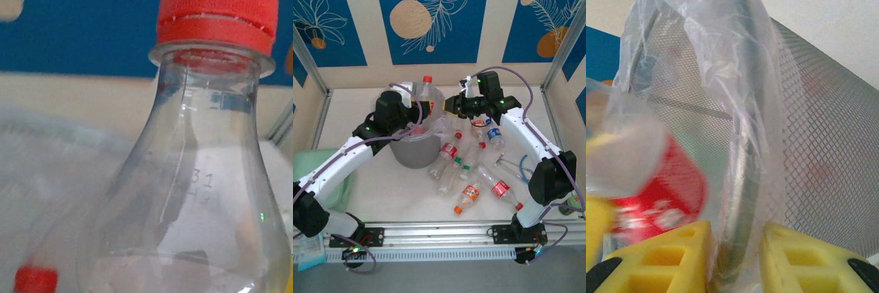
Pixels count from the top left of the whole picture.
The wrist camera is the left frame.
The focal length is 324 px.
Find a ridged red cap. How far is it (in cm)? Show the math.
Location: (216, 20)
Edge pixels: (157, 25), (277, 25)
Span in the image = 277 - 157 = 120 px
Physical span ≈ 2.9 cm
Depth = focal length * physical span / span in the image = 324 * 2.9 / 120 = 7.8 cm
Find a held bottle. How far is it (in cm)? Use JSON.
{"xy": [185, 219], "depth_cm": 6.8}
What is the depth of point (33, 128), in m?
0.511
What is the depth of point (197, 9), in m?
0.072
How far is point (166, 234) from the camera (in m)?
0.067
